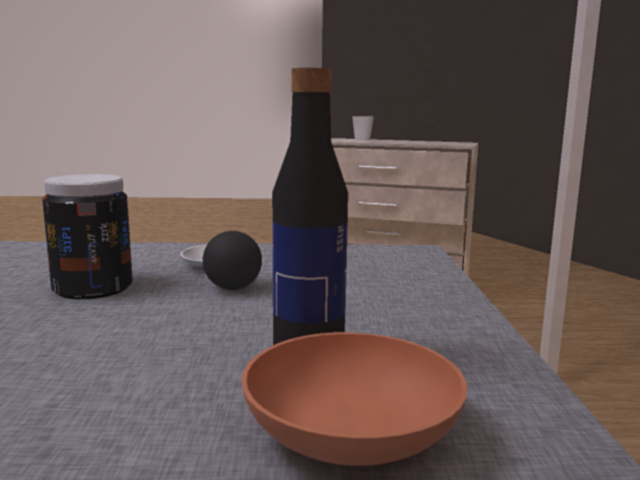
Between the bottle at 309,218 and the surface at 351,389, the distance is 12.8 cm.
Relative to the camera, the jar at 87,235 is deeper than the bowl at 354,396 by 18.4 cm.
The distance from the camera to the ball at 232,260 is 61.2 cm.
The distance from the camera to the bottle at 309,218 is 42.5 cm.
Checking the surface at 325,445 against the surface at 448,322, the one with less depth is the surface at 325,445.
